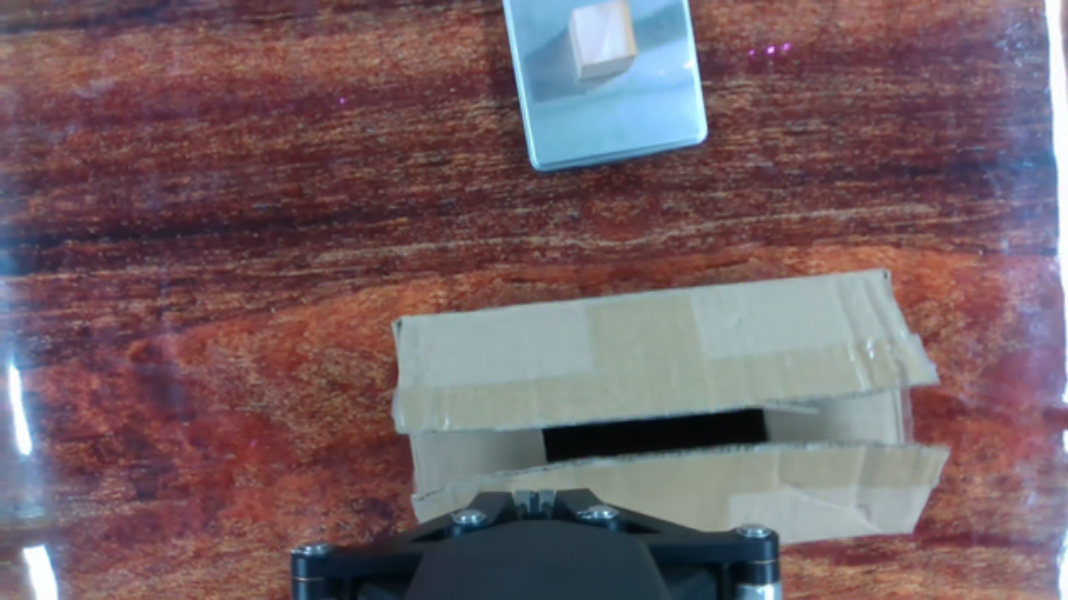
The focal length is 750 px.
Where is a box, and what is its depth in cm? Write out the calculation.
Location: (603, 394)
Edge pixels: (412, 447), (907, 399)
Size in pixels = √((907 - 412)² + (447 - 399)²) = 497 px
Actual size ≈ 21.1 cm
Distance from the camera = focal length × actual size / size in pixels = 750 × 21.1 / 497 = 31.8 cm
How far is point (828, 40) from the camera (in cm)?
45.4
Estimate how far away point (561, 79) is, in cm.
44.1
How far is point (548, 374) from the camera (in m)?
0.304
